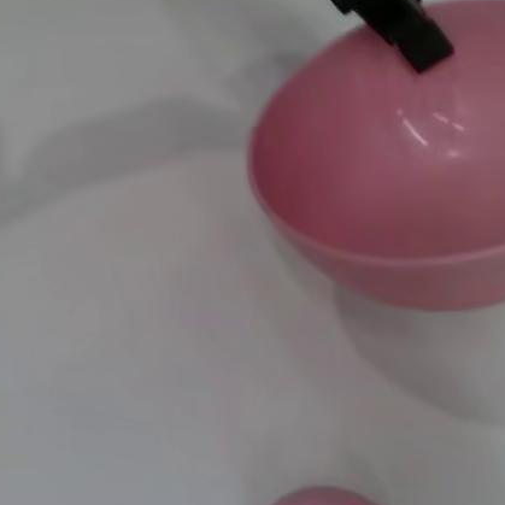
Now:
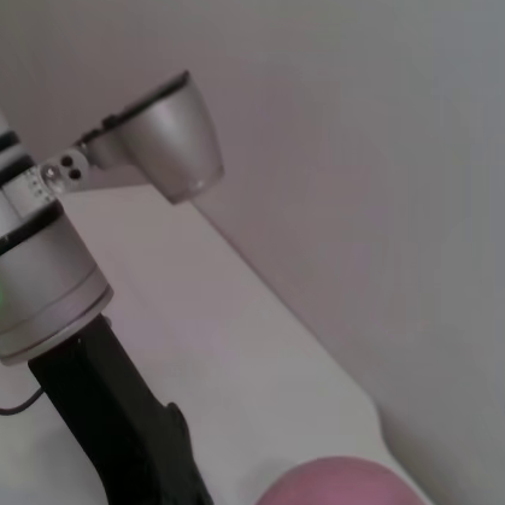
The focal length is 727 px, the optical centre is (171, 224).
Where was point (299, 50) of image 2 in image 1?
out of view
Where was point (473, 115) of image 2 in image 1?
out of view
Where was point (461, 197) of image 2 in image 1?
out of view
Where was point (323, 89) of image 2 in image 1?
out of view
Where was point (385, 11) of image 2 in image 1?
out of view
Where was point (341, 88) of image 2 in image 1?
out of view
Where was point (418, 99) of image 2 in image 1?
out of view
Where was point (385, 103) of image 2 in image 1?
out of view
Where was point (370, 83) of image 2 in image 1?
out of view
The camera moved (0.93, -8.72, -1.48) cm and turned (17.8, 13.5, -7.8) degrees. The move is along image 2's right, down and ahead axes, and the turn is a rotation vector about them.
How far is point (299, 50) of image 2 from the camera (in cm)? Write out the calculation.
In image 1: out of view, so can't triangulate
Depth ≈ 61.2 cm
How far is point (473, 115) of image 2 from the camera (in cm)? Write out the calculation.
In image 1: out of view, so can't triangulate
Depth ≈ 48.5 cm
